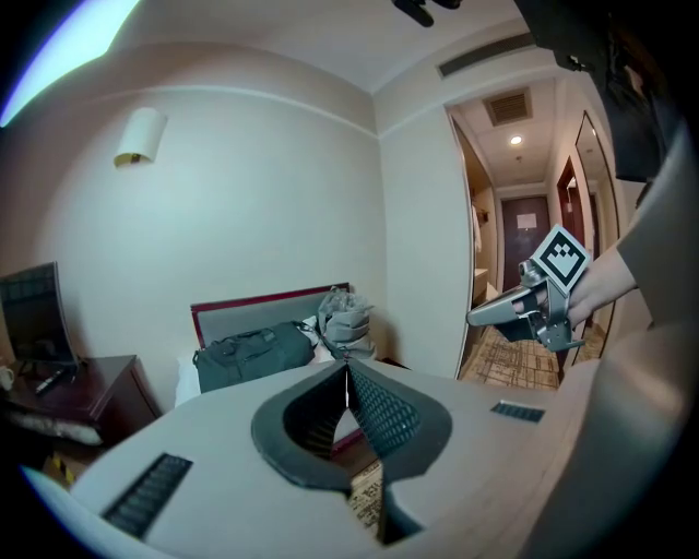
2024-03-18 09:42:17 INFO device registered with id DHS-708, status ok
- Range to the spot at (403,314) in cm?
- 130.2 cm.
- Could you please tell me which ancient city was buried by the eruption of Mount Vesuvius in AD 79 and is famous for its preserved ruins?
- Pompeii
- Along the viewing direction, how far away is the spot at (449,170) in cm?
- 86.0 cm.
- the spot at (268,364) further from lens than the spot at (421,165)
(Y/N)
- N.
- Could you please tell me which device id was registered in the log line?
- The registered device id is DHS-708.
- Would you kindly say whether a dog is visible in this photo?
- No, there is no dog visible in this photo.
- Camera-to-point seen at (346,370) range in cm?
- 9.8 cm.
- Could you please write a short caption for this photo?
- A fisheye view from a gripper shows a room with bags piled by the wall and a hallway beyond.
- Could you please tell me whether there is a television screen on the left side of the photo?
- Yes, there is a dark screen standing on the furniture at the left.
